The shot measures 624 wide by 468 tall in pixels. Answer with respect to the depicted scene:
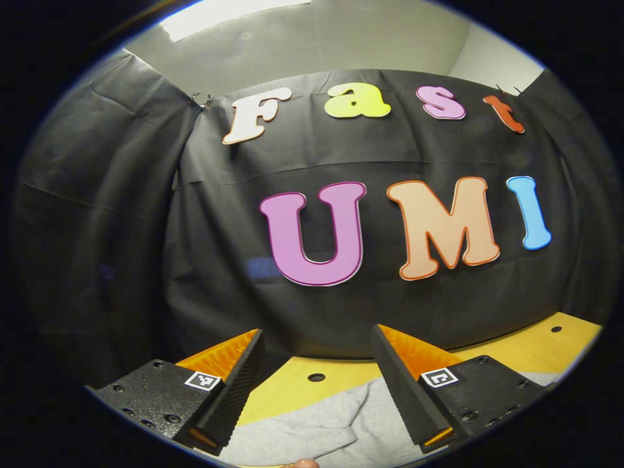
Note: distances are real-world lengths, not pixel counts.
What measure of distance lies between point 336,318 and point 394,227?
339mm

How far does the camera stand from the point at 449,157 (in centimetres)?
50.9

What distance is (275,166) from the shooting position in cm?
60.8

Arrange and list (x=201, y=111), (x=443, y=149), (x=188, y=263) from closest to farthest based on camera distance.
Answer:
(x=443, y=149)
(x=188, y=263)
(x=201, y=111)

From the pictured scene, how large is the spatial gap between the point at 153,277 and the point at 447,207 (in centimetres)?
93.8

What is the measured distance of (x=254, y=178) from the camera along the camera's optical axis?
0.62 meters

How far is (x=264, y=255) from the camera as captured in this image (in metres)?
0.60

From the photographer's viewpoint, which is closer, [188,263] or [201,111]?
[188,263]

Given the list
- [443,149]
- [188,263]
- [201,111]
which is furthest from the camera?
[201,111]

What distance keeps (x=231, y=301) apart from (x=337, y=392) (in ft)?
1.44

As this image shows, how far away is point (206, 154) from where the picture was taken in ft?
2.17

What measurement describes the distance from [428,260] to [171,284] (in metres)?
0.81

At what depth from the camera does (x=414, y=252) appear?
1.671 ft

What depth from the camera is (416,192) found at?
0.52m

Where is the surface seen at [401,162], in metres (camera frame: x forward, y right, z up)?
(0.537, 0.260, 0.238)

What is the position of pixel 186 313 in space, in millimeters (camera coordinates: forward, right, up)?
(564, -425, -302)

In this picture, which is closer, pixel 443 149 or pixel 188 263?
pixel 443 149

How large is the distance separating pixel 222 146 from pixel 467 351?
117.1cm

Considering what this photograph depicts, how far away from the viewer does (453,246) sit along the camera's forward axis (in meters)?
0.49

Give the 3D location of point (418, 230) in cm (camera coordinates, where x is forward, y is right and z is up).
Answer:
(50.9, 28.6, 1.2)

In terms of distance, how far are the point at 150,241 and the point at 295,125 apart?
0.64 meters

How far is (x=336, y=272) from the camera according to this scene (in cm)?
55.1
